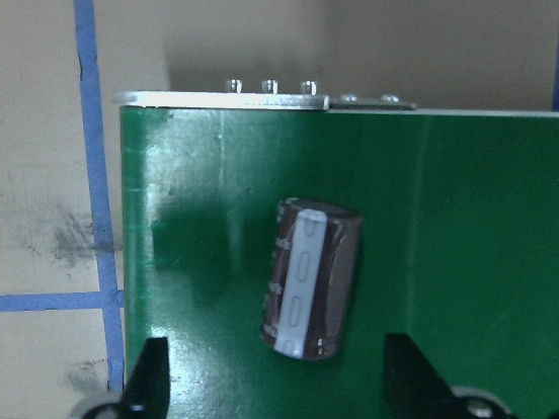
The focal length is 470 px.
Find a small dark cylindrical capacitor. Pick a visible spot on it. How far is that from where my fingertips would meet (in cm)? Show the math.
Where the fingertips would meet: at (273, 355), depth: about 16.0 cm
Small dark cylindrical capacitor: at (317, 242), depth: about 17.7 cm
Forward = object depth - fingertip depth = 17.7 - 16.0 = 1.7 cm
Right of the fingertips: about 1.8 cm
Down from the fingertips: about -3.7 cm
Straight-line distance = sqrt(forward^2 + right^2 + down^2) = sqrt(1.7^2 + 1.8^2 + (-3.7)^2) = 4.5 cm
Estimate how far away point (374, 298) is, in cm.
19.4
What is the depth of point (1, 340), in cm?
27.4
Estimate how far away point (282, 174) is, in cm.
18.5
